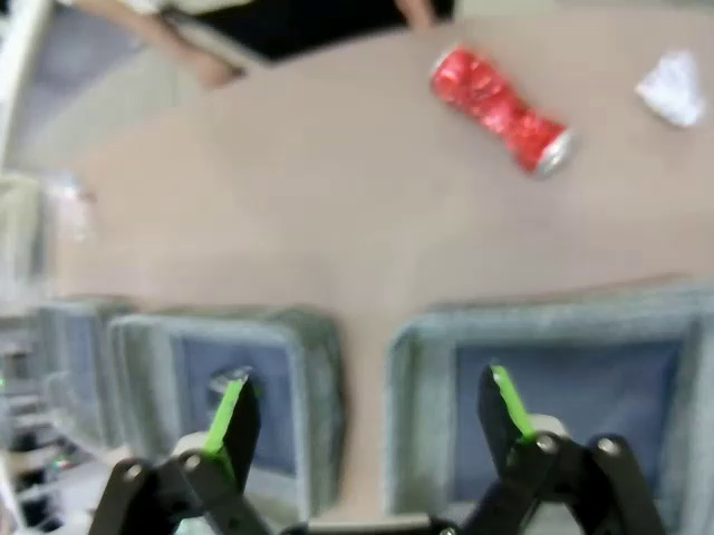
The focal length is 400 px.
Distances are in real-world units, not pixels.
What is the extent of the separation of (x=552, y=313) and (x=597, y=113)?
188 millimetres

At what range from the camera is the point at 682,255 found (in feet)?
0.864

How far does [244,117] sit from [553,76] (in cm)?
34.9

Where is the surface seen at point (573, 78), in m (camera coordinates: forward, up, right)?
(0.296, 0.177, 0.194)

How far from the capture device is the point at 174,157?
1.699 ft

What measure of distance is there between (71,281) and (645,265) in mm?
883

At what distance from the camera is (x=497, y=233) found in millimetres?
337

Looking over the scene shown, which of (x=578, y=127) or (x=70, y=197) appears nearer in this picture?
(x=578, y=127)

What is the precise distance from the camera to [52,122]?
2622 millimetres

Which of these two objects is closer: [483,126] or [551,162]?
[551,162]

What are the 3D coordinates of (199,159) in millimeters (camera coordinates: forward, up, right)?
(495, 154, -205)

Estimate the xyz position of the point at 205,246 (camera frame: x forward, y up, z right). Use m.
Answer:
(0.488, 0.038, -0.187)

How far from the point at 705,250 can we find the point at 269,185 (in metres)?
0.443

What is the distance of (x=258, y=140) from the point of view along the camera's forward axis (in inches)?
17.73

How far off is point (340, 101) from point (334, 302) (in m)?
0.209

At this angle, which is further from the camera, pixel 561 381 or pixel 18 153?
pixel 18 153

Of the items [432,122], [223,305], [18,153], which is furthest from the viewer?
[18,153]

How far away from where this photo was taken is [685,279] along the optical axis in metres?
0.263

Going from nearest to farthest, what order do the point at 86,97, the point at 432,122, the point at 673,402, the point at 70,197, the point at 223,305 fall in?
1. the point at 673,402
2. the point at 432,122
3. the point at 223,305
4. the point at 70,197
5. the point at 86,97

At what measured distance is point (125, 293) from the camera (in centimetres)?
57.1

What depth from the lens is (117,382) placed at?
454 millimetres

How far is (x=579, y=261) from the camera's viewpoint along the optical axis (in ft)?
1.003

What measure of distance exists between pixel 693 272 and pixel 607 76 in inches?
7.33
